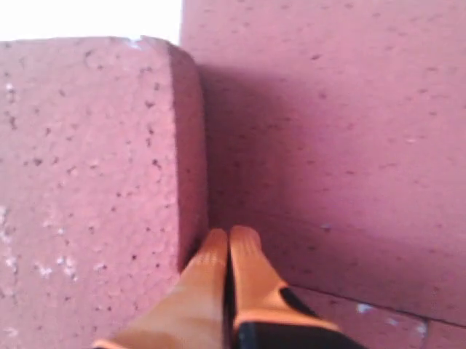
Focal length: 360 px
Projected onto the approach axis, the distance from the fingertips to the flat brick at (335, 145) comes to 29 millimeters.
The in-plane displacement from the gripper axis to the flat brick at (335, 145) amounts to 41 millimeters to the right and 28 millimeters up.
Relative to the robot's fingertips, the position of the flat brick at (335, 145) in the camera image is higher.
